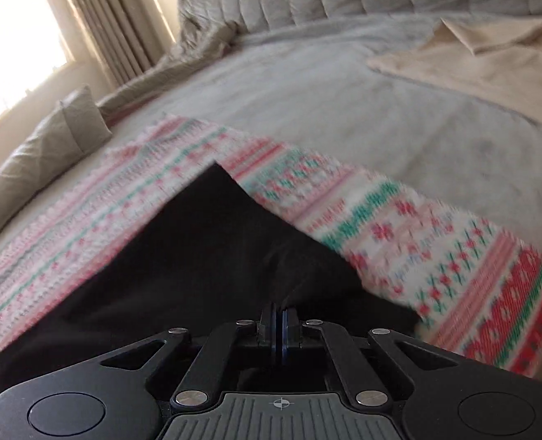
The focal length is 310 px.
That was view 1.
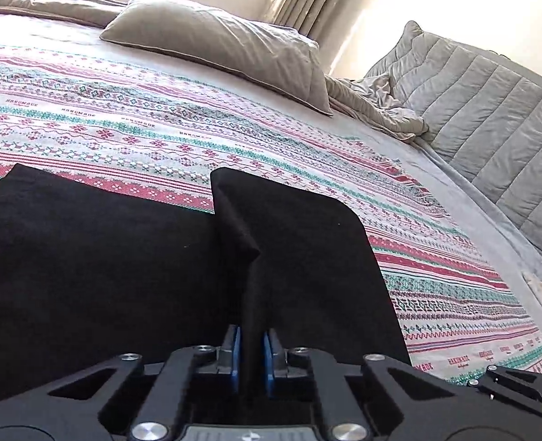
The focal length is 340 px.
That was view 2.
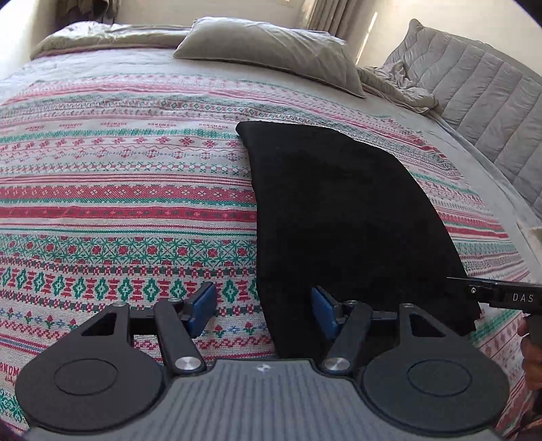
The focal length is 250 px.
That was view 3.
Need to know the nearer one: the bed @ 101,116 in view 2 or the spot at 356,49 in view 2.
the bed @ 101,116 in view 2
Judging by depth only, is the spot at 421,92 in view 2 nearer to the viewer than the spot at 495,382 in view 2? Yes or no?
no
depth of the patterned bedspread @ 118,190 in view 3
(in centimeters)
20.8 cm
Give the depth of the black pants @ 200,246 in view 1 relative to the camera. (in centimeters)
22.1 cm
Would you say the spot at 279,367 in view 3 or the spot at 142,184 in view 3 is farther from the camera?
the spot at 142,184 in view 3
